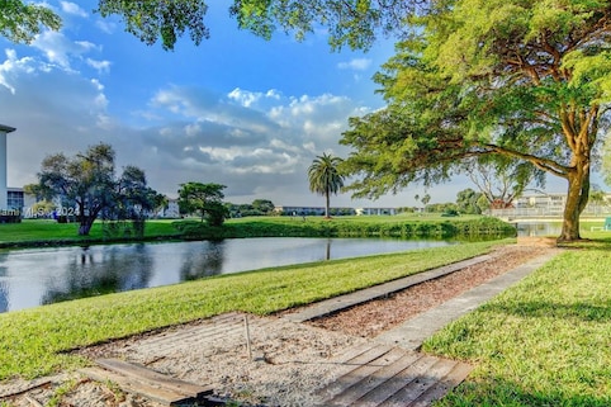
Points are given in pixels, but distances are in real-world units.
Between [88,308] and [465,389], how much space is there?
584 cm

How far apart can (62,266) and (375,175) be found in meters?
12.9

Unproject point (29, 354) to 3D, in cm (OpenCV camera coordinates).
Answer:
(-263, 145, 377)

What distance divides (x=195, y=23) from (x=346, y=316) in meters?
5.93

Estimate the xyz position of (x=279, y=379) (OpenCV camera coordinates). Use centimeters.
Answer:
(-20, 138, 297)

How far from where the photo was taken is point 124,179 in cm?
3086

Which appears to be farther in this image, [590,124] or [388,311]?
[590,124]

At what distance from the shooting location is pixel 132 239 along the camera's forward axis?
29668mm

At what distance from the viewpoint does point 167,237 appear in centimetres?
3170

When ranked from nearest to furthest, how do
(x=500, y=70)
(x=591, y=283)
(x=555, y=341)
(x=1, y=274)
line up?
(x=555, y=341), (x=591, y=283), (x=500, y=70), (x=1, y=274)

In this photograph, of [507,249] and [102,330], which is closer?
[102,330]

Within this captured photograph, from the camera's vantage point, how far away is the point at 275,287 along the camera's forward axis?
7.21 meters

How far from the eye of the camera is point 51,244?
24.8 metres

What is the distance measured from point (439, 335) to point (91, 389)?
124 inches

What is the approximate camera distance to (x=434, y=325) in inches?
173

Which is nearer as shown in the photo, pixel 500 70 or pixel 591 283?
pixel 591 283

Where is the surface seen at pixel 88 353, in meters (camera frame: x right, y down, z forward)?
(-2.09, 1.45, 3.77)

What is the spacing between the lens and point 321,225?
40.1 metres

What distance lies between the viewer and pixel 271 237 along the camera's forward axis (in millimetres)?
35491

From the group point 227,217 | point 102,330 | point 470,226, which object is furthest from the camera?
point 227,217

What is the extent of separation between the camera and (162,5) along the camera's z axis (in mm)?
6988

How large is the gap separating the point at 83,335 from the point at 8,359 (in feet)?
2.40

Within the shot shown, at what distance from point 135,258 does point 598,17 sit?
20033 mm
